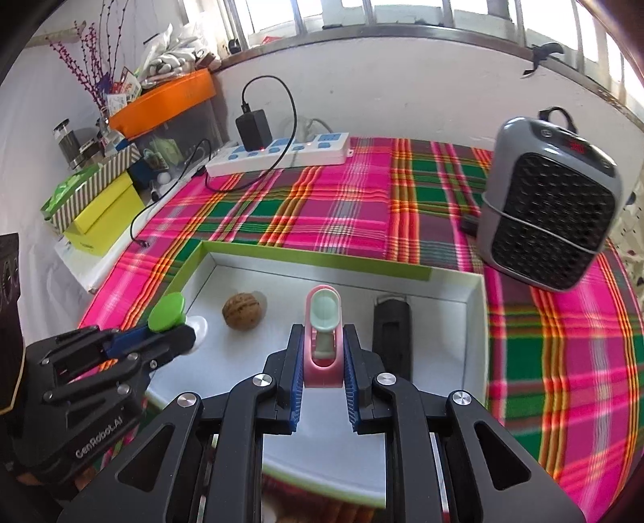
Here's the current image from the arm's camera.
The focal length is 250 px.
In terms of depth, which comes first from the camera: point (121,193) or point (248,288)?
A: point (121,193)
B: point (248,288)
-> B: point (248,288)
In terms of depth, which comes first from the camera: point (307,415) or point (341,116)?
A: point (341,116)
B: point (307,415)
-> B: point (307,415)
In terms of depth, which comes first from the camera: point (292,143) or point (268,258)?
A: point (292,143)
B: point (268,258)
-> B: point (268,258)
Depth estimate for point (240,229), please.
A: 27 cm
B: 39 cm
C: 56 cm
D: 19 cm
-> A: 27 cm
